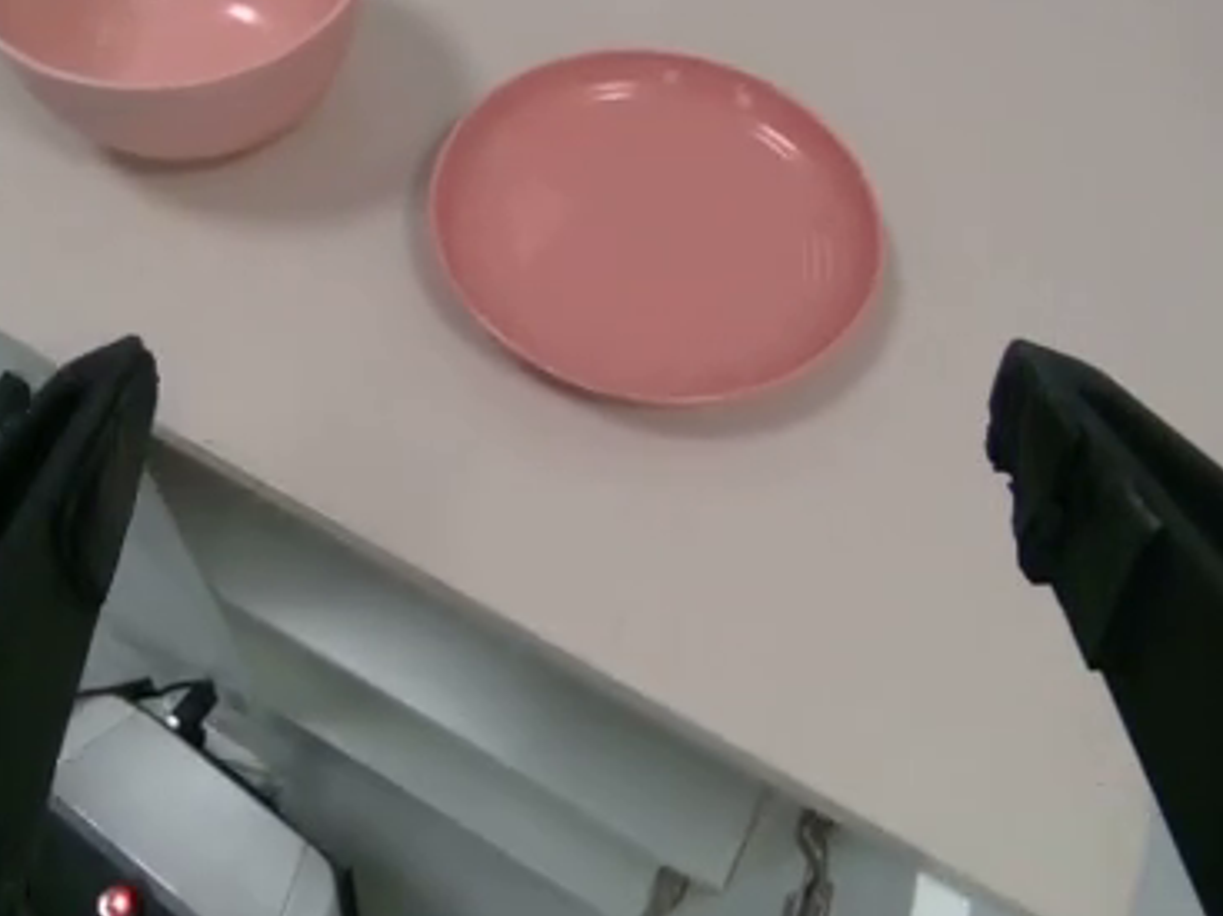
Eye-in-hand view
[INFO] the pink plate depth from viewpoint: 43 cm.
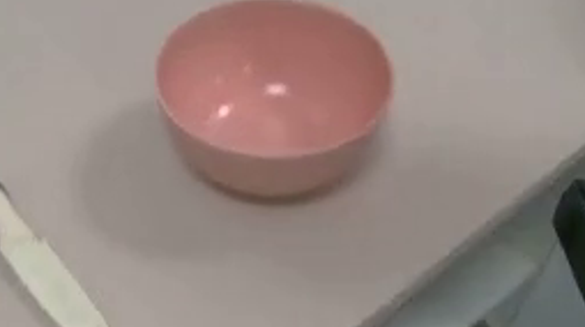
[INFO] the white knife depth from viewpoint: 45 cm.
